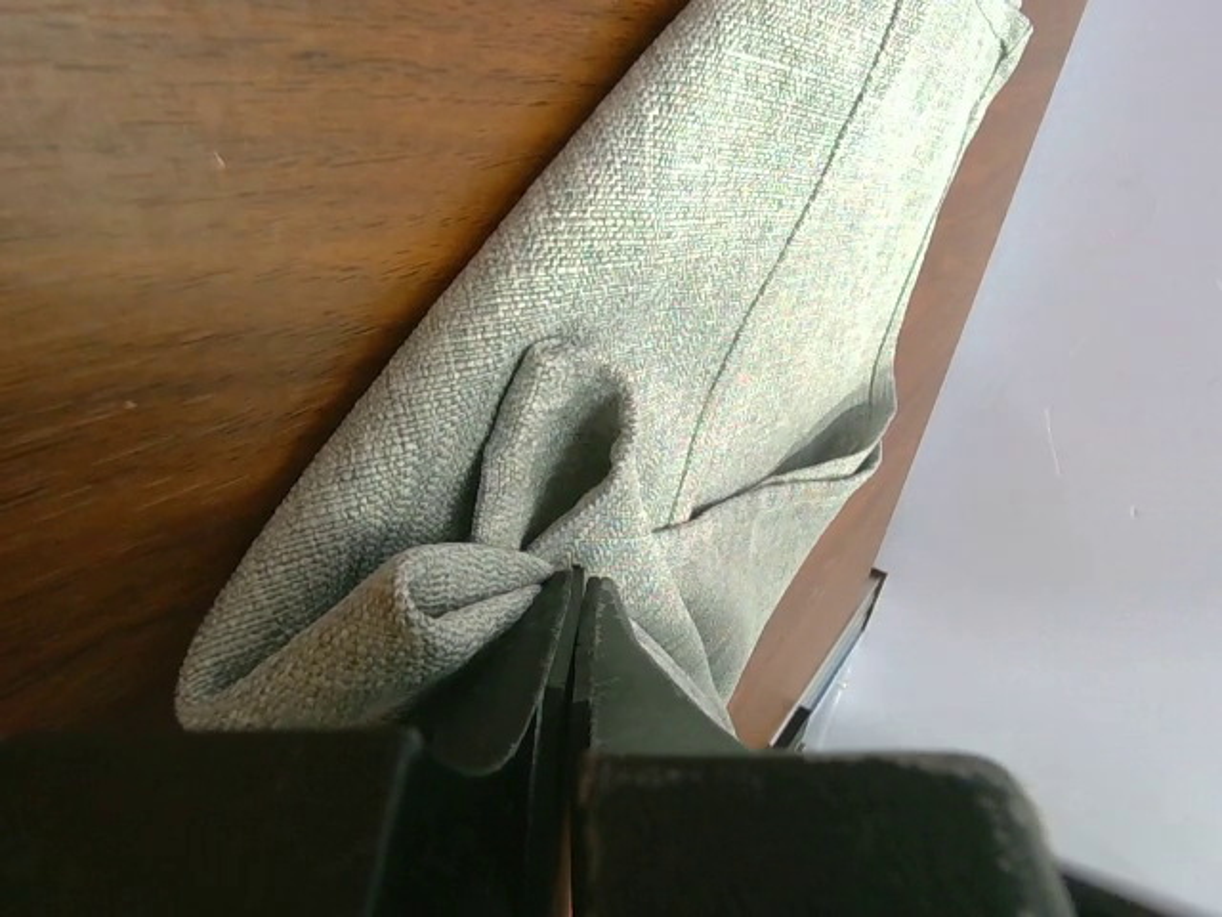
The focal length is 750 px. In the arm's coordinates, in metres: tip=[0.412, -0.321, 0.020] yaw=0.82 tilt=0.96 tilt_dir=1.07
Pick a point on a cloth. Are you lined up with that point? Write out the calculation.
Cloth: at (642, 396)
Going straight down, the gripper lands at: (555, 572)
Gap right in the picture: about 0.024 m
Gap up in the picture: about 0.031 m
Picture right, in the arm's axes = (cos(yaw), sin(yaw)) = (cos(0.82), sin(0.82)) = (0.682, 0.731)
Picture up, in the arm's axes = (-sin(yaw), cos(yaw)) = (-0.731, 0.682)
Move = gap right * picture right + gap up * picture up = 0.024 * (0.682, 0.731) + 0.031 * (-0.731, 0.682) = (-0.006, 0.039) m
Goal = tip + move = (0.412, -0.321) + (-0.006, 0.039) = (0.406, -0.282) m
Length of the move = sqrt((-0.006)^2 + 0.039^2) = 0.039 m
Lined up (within 0.02 m)? 0.039 >= 0.02, so no
